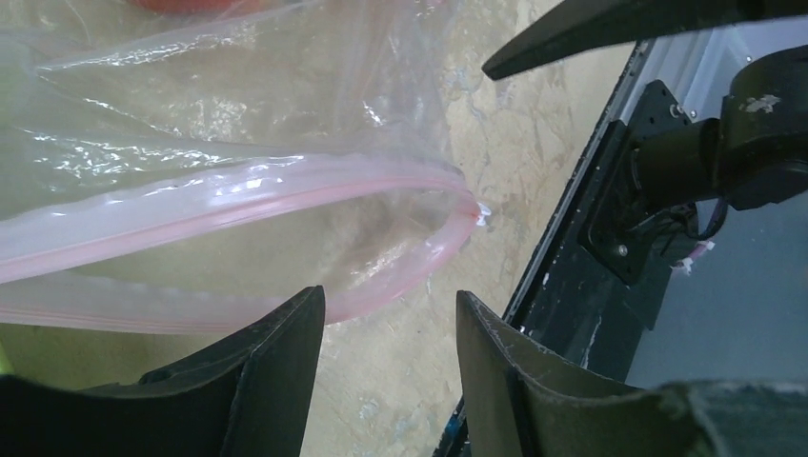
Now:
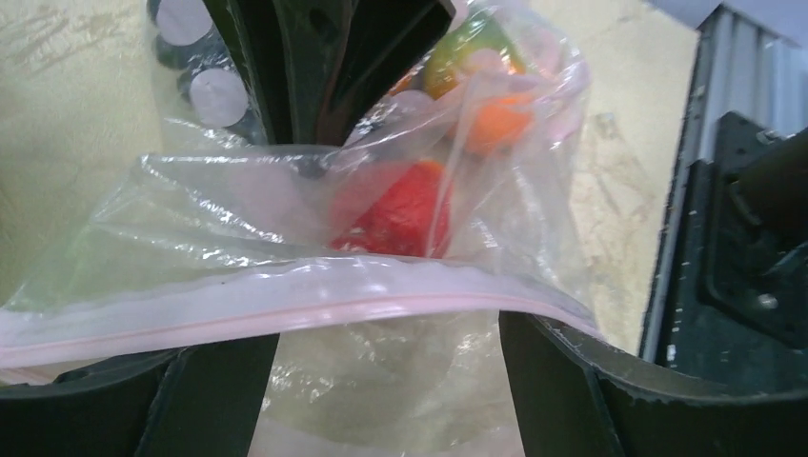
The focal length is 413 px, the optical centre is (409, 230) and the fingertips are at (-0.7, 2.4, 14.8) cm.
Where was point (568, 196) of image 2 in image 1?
[503, 133]
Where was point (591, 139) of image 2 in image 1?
[539, 83]
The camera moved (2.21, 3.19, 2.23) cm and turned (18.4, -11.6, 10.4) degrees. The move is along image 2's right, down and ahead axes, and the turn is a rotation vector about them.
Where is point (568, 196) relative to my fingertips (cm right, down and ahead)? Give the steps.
In image 1: (503, 133)
Lens distortion: small
With the camera's turn undone = (503, 133) rotated by (-18.4, 11.6, -10.4) degrees = (584, 242)
Shift in y = 242 - 196 = 46 px
Pixels from centre = 242 - 230 = 12 px
Depth = (focal length · move down - pixels from centre · move ahead) / shift = (413 · 3.19 - 12 · 2.23) / 46 = (1317.47 - 26.76) / 46 = 1290.71 / 46 = 28.1 cm
Right of the camera = (x - centre x) · depth / focal length = (568 - 409) · 28.1 / 413 = 10.8 cm
Down from the camera = (y - centre y) · depth / focal length = (196 - 230) · 28.1 / 413 = -2.3 cm
Offset = (right, down, depth) - fingertips = (10.8, -2.3, 28.1) - (-0.7, 2.4, 14.8) = (11.5, -4.7, 13.3) cm
Between the fingers? no
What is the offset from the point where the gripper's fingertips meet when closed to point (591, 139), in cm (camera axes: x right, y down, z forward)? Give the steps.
In image 1: (539, 83)
Lens distortion: small
With the camera's turn undone = (539, 83) rotated by (-18.4, 11.6, -10.4) degrees = (607, 187)
Shift in y = 187 - 139 = 48 px
Pixels from centre = 187 - 230 = -43 px
Depth = (focal length · move down - pixels from centre · move ahead) / shift = (413 · 3.19 - (-43) · 2.23) / 48 = (1317.47 - (-95.89)) / 48 = 1413.36 / 48 = 29.4 cm
Right of the camera ≈ 13.1 cm
Down from the camera ≈ -6.6 cm
Offset = (right, down, depth) - fingertips = (13.1, -6.6, 29.4) - (-0.7, 2.4, 14.8) = (13.8, -9.0, 14.6) cm
Between the fingers? no
